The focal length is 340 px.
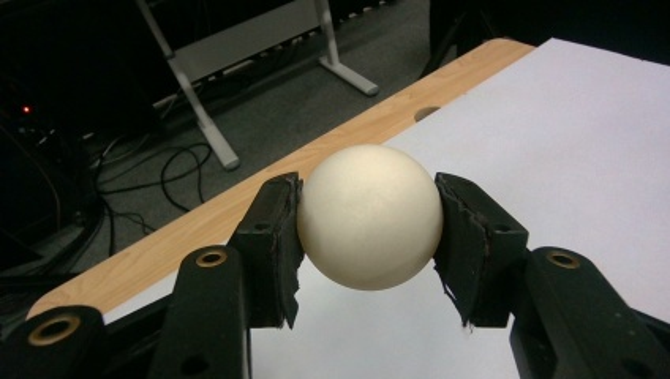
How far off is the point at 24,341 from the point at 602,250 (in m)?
0.368

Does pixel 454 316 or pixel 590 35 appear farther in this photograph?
pixel 590 35

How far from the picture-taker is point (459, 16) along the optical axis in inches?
54.97

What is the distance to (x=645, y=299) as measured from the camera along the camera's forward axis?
261mm

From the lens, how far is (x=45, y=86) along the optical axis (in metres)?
1.459

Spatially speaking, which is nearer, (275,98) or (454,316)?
(454,316)

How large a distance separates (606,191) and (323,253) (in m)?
0.361

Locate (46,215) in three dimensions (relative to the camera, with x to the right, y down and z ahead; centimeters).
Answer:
(-104.8, 9.1, 123.6)

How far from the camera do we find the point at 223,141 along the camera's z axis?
1.553 meters

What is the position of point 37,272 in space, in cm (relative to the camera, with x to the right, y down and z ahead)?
(-101.7, 28.0, 116.2)

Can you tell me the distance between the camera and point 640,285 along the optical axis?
26.8 centimetres

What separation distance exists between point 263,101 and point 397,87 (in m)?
0.687

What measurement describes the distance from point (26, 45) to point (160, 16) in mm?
499

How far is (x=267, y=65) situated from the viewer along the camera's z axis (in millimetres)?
2055

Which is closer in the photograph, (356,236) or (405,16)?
(356,236)

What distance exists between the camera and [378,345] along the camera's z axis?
0.271 meters

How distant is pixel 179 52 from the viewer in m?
1.469
